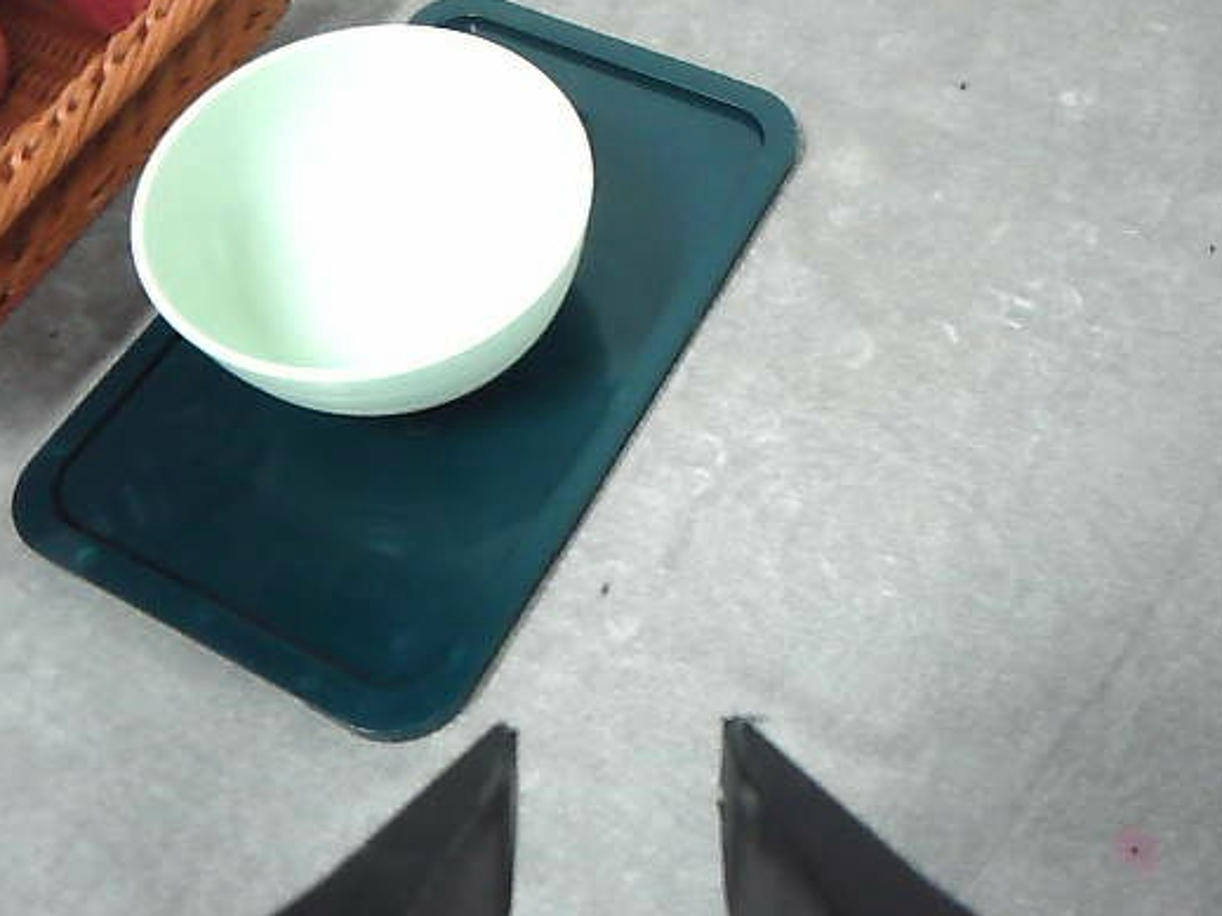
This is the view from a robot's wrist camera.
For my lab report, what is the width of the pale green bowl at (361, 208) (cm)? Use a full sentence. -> The pale green bowl at (361, 208) has a width of 12.9 cm.
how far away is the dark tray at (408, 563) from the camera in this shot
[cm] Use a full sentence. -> Relative to the camera, the dark tray at (408, 563) sits at a depth of 32.2 cm.
